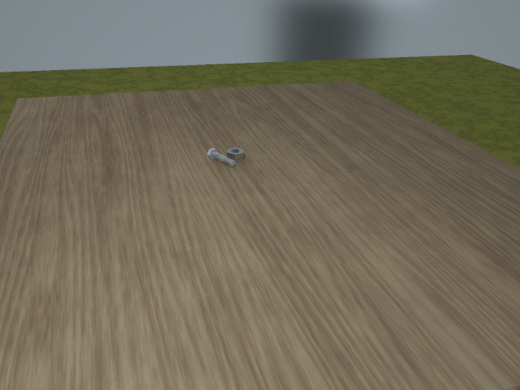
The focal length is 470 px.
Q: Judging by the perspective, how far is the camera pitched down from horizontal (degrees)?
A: About 28 deg
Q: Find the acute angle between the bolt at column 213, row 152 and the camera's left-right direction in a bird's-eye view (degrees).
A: About 45 deg
